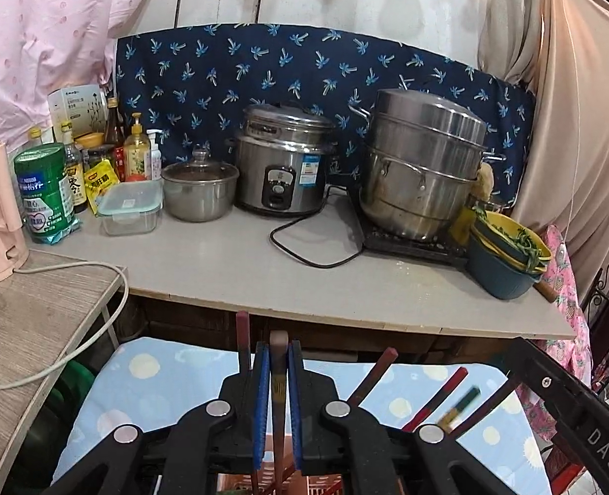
Q: So how far away from us is the small lidded pot located at column 199, row 190 in this picture? Answer in metres.
A: Roughly 0.633 m.
Q: Depth estimate for the green can located at column 44, row 188, please. Answer in metres.
A: Roughly 0.438 m.
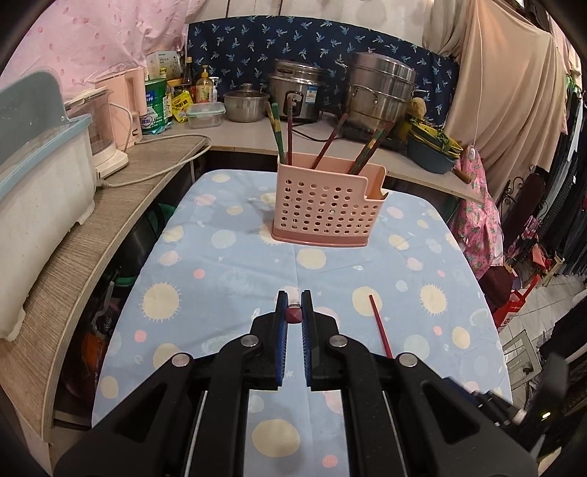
Q: So how far away from us is the surface at column 398, row 151 in this picture? Answer in metres.
A: Roughly 0.825 m.
Q: Depth estimate for the pink perforated holder located at column 327, row 206, please. Answer in metres.
A: Roughly 0.356 m.
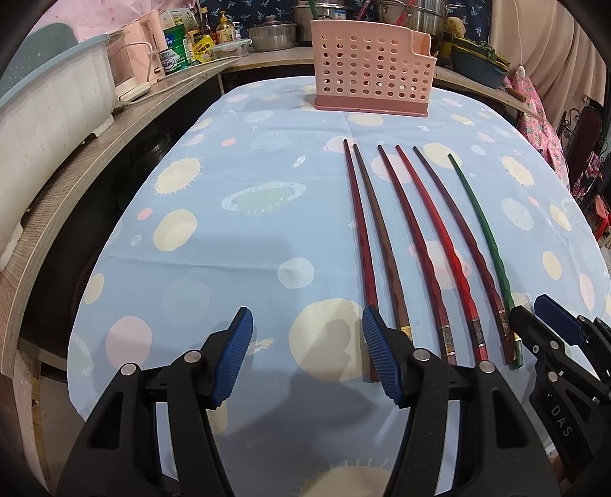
Q: So how far away from us is the blue patterned tablecloth located at column 229, row 248 in this picture? Answer in metres.
A: Roughly 0.173 m.
Q: Depth estimate for the pink perforated utensil holder located at column 372, row 69, please. Answer in metres.
A: Roughly 0.250 m.
